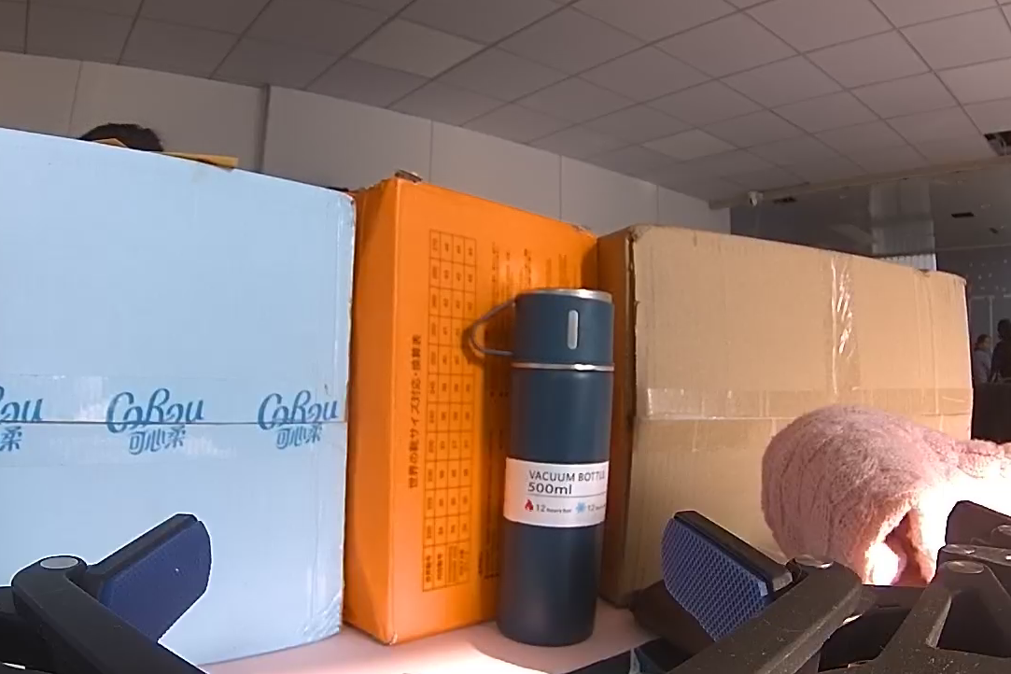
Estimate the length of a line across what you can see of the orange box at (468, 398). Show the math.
Physical size ≈ 27.8 cm
Endpoints: (462, 626), (475, 197)
Apparent size = √((475 − 462)² + (626 − 197)²) = 429 px
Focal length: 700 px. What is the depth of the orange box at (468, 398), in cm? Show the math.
Distance = focal length × physical size ÷ apparent size = 700 × 27.8 ÷ 429 = 45.4 cm
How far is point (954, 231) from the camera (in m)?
5.124
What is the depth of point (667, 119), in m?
4.203
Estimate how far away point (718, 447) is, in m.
0.473
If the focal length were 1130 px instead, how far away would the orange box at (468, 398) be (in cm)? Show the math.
Distance = focal length × physical size ÷ apparent size = 1130 × 27.8 ÷ 429 = 73.2 cm
